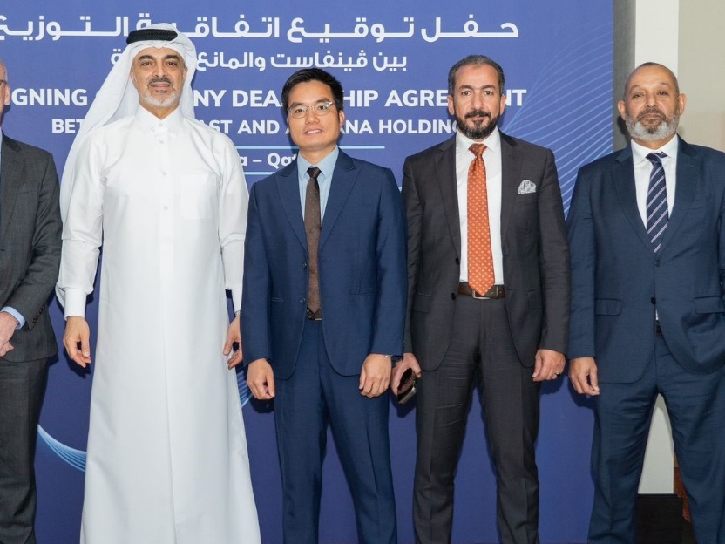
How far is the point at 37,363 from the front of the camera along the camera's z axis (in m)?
3.24

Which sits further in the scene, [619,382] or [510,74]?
[510,74]

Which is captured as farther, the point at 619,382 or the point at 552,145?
the point at 552,145

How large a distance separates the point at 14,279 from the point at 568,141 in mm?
2260

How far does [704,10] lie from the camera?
6141 mm

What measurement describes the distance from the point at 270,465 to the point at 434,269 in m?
1.23

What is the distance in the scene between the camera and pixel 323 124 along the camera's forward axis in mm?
3148

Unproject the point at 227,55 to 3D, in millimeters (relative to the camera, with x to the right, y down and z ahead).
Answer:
(-557, -894, 3788)

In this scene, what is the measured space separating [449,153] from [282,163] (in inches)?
33.3

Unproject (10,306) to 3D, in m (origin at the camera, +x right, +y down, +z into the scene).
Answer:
(-1.22, 0.12, 3.14)

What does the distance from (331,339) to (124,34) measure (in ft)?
5.30

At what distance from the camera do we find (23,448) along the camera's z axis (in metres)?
3.24

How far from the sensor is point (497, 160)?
3254mm

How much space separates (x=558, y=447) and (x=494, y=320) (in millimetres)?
1047

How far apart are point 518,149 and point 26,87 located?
6.59 feet

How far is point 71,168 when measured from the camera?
3302 mm

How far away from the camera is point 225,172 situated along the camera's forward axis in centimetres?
331

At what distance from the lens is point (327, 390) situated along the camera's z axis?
3.15 metres

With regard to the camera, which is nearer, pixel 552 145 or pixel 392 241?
pixel 392 241

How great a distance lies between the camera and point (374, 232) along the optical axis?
3124 millimetres

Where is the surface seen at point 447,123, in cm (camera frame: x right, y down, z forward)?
(35, -62, 384)
